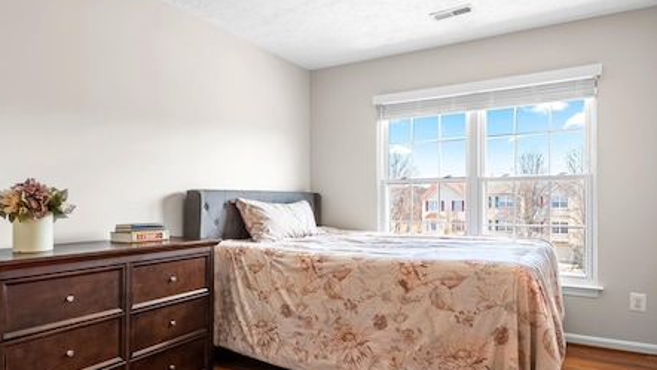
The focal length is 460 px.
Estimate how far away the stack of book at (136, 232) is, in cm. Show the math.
Opposite edges: (110, 234), (169, 231)
Actual size ≈ 31.9 cm
Apparent size = √((169 − 110)² + (234 − 231)²) = 59 px
Distance = focal length × actual size / apparent size = 460 × 31.9 / 59 = 248.7 cm
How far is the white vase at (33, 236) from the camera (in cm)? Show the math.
Opposite edges: (12, 232), (54, 232)
Actual size ≈ 18.3 cm
Apparent size = 54 − 12 = 42 px
Distance = focal length × actual size / apparent size = 460 × 18.3 / 42 = 200.4 cm
